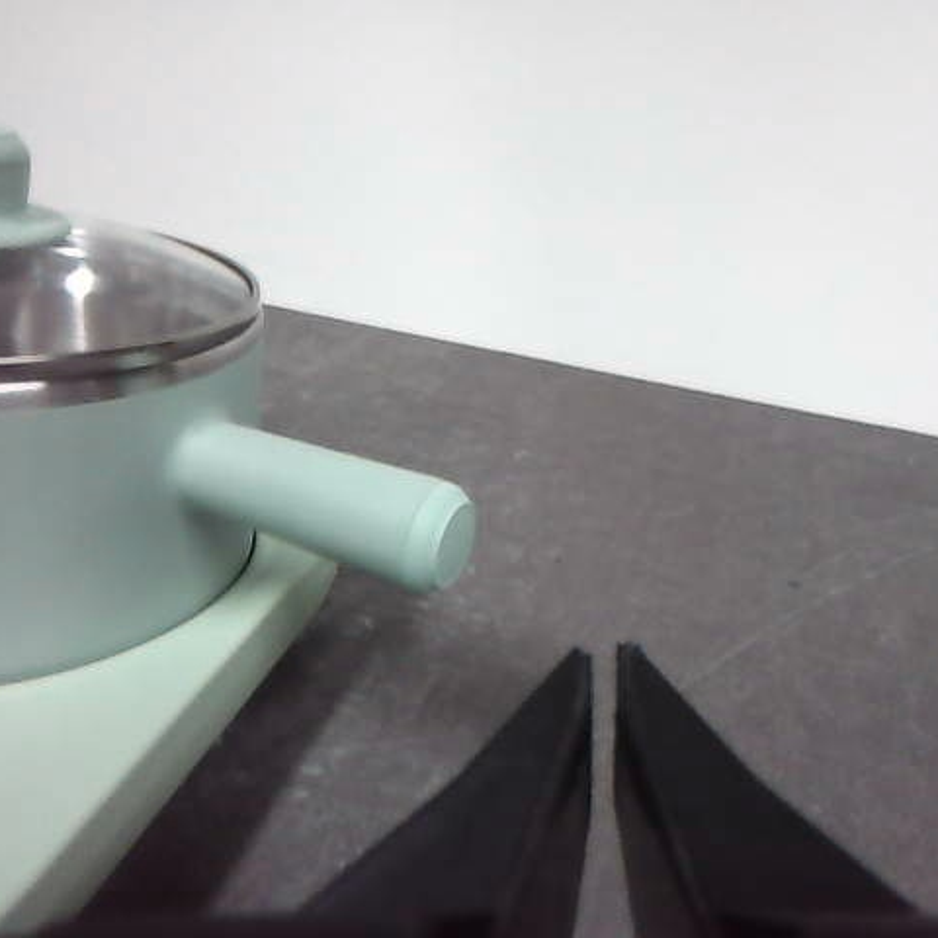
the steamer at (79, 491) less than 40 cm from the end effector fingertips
Yes
